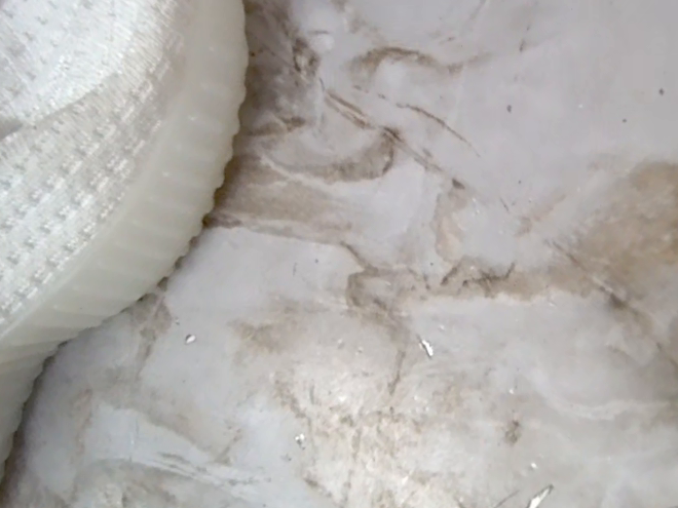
What depth does the camera see the point at (43,7) at?
A) 370 millimetres
B) 657 millimetres
C) 209 millimetres
D) 118 millimetres
Answer: C) 209 millimetres
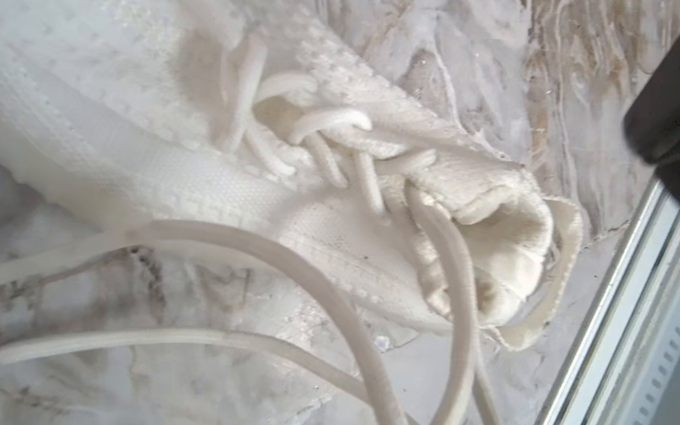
What depth does the camera see the point at (190,380) at?
A) 595 millimetres
B) 332 millimetres
C) 103 millimetres
D) 185 millimetres
Answer: D) 185 millimetres
